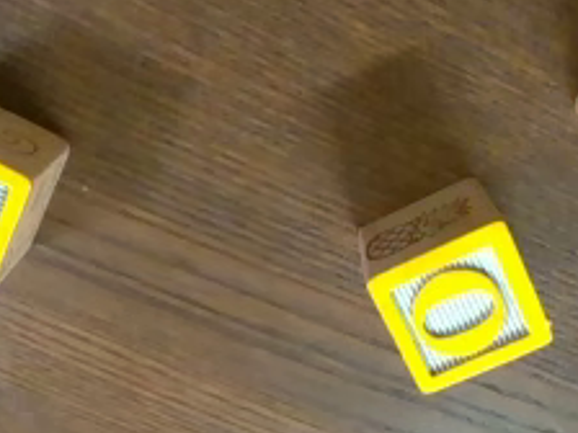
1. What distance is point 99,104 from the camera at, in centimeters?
18.9 cm
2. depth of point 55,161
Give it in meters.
0.178 m
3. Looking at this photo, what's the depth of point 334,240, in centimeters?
19.8 cm
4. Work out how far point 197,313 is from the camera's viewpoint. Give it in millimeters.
205 mm
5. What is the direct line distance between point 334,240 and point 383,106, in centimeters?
3.3 cm
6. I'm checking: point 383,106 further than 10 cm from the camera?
Yep
